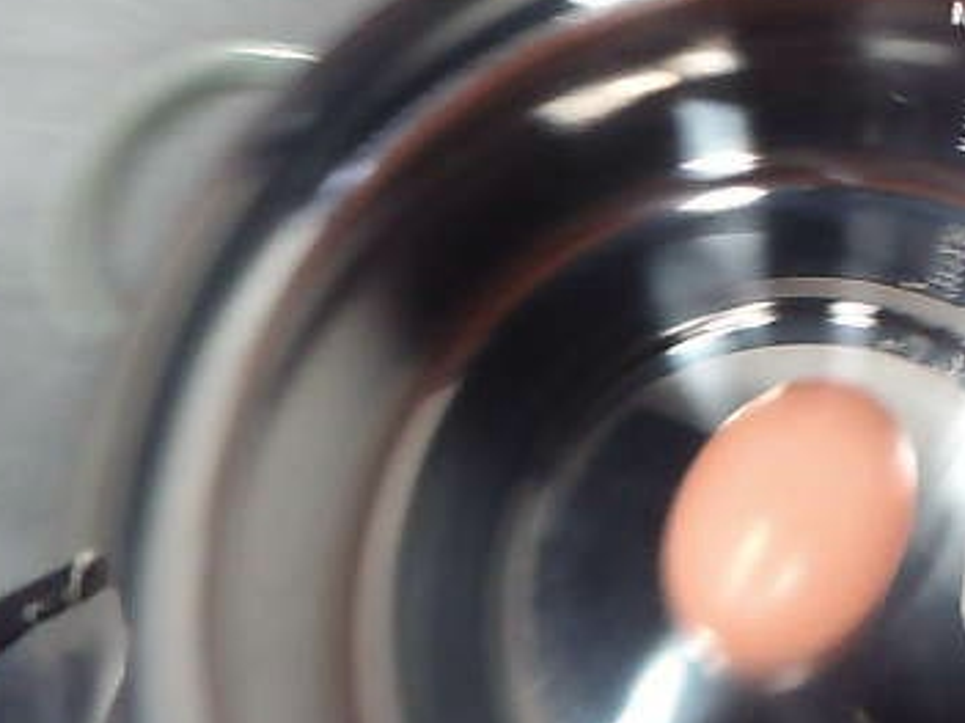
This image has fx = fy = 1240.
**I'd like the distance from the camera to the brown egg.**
0.223 metres

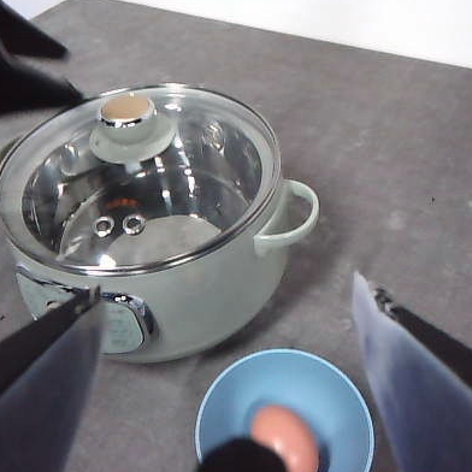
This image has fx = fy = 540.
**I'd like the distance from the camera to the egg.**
0.387 metres

